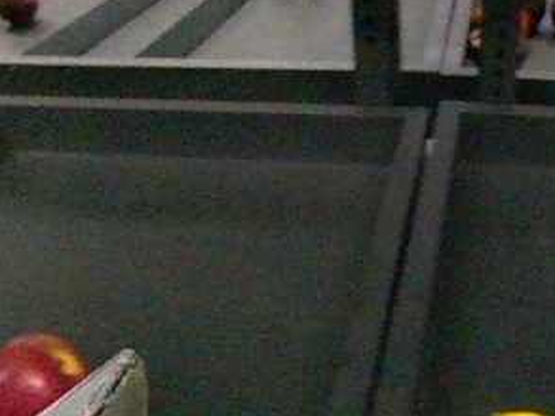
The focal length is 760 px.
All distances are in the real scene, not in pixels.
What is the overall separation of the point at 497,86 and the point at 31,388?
1.882 feet

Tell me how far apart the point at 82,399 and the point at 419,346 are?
45.7 cm

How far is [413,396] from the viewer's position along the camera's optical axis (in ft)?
1.593

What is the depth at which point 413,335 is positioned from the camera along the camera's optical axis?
53.3 centimetres

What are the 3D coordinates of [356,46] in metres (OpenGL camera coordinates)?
(0.091, 0.185, -0.864)

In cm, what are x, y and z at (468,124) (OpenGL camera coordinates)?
(22.0, 9.7, -85.3)

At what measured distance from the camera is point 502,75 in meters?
0.842

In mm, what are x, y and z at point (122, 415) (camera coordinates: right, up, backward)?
(-18, -25, -93)

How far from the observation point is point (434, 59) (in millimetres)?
929

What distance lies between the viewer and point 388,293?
57.8 cm

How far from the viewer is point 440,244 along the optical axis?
64.8 centimetres

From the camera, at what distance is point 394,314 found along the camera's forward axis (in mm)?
557

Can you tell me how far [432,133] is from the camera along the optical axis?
859 millimetres

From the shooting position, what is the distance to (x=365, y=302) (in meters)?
0.570
